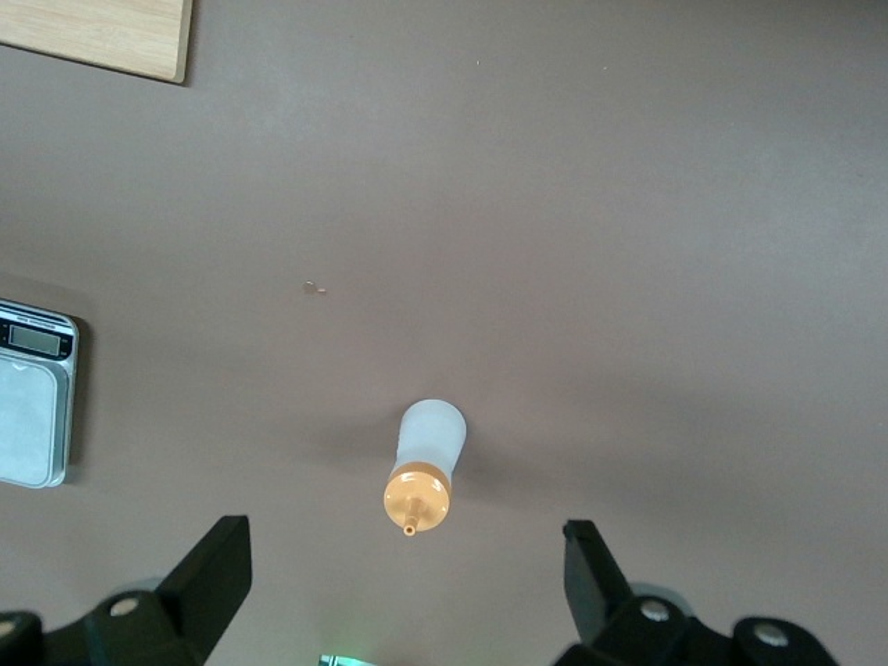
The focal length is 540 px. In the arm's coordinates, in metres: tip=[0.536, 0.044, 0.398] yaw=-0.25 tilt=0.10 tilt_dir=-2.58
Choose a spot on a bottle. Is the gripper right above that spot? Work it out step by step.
Bottle: at (423, 471)
Going straight down, the gripper lands at: (460, 320)
Error right in the image ~ -0.024 m
Error up in the image ~ -0.098 m
Image right, in the arm's axes = (cos(yaw), sin(yaw)) = (cos(-0.25), sin(-0.25)) = (0.969, -0.247)
Image up, in the arm's axes = (-sin(yaw), cos(yaw)) = (0.247, 0.969)
Move = error right * image right + error up * image up = -0.024 * (0.969, -0.247) + (-0.098) * (0.247, 0.969) = (-0.047, -0.089) m
Target = tip + move = (0.536, 0.044) + (-0.047, -0.089) = (0.489, -0.045) m
Length of the move = sqrt((-0.047)**2 + (-0.089)**2) = 0.101 m
Lined up (within 0.02 m)? 0.101 >= 0.02, so no
